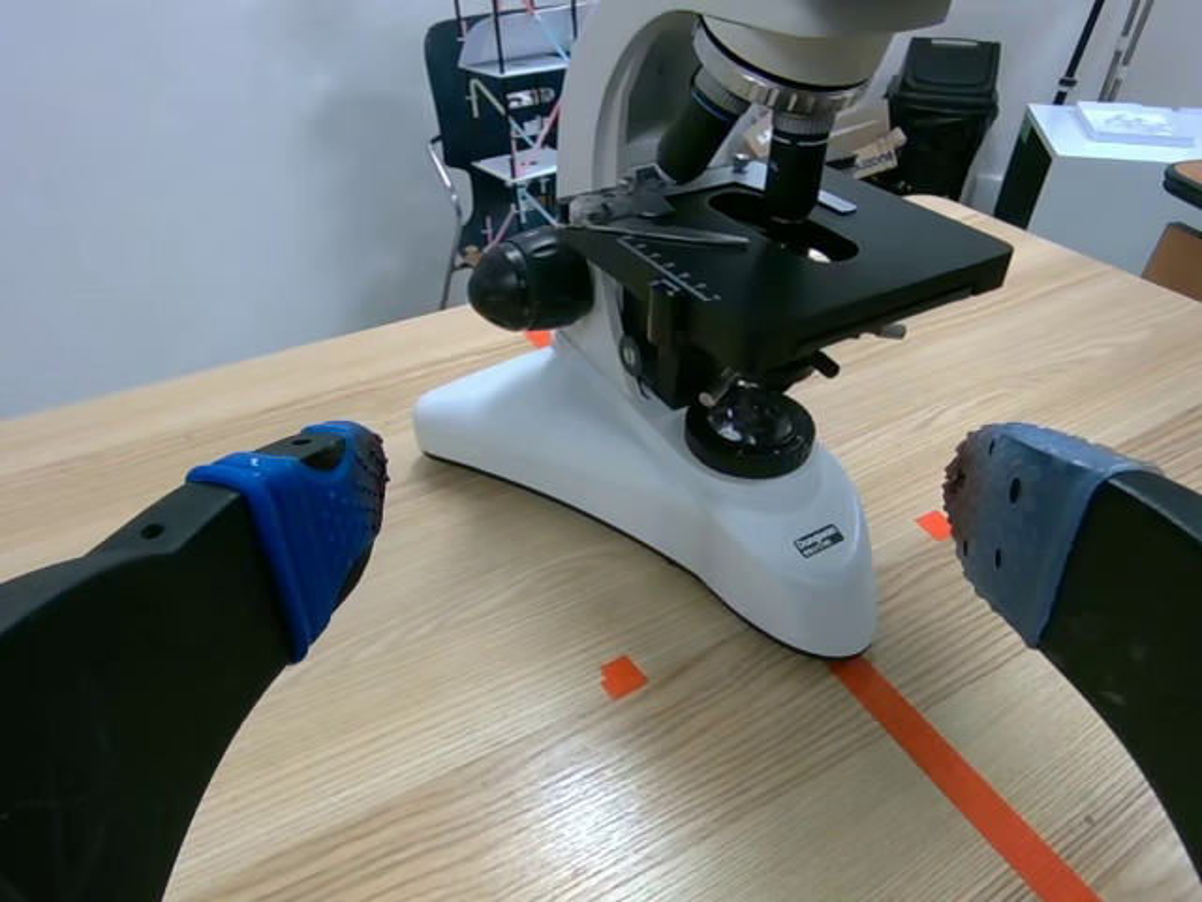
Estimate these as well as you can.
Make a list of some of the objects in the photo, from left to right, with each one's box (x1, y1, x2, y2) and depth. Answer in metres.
- white microscope: [415, 0, 1010, 658]; 0.279 m
- black chair: [424, 15, 565, 308]; 1.312 m
- orange tape: [603, 656, 648, 701]; 0.354 m
- orange tape: [830, 658, 1101, 902]; 0.285 m
- black trash bin: [871, 38, 1001, 199]; 2.311 m
- orange tape: [917, 511, 952, 541]; 0.433 m

